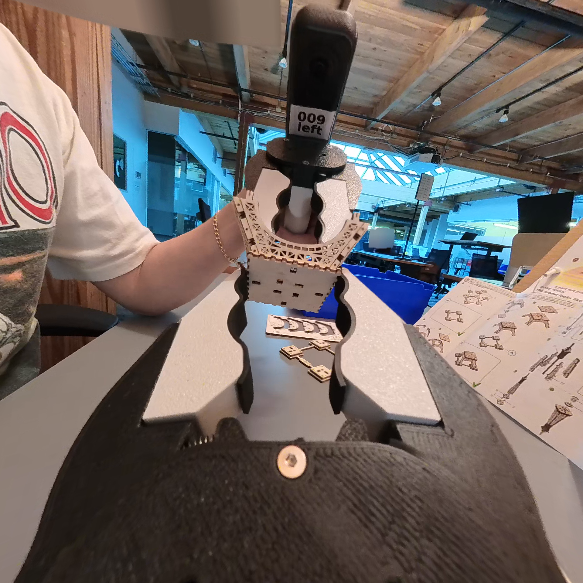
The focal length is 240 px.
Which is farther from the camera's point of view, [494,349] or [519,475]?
[494,349]

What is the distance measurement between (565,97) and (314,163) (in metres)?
6.01

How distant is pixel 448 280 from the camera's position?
4160 millimetres

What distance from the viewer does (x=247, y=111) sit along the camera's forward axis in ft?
15.33

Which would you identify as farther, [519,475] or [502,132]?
[502,132]

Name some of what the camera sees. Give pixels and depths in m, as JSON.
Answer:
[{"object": "part sheet", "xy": [302, 326], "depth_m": 0.455}, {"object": "arched legs", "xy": [299, 252], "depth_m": 0.121}, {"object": "open booklet", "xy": [504, 340], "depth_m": 0.335}]

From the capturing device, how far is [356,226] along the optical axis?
0.402ft

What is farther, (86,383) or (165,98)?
(165,98)

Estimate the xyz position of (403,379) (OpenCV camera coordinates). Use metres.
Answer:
(0.032, 0.025, 0.071)

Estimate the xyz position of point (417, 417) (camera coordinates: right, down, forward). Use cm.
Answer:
(3.2, 3.2, 6.2)

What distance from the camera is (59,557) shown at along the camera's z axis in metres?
0.04

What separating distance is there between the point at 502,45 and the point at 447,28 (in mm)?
755

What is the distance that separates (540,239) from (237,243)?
2.04 meters

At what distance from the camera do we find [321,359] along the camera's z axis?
0.35 m

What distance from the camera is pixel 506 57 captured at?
3.10 meters

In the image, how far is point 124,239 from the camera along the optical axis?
0.33 metres

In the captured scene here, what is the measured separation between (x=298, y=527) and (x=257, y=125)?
19.465ft

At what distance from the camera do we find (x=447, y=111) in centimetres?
442.6
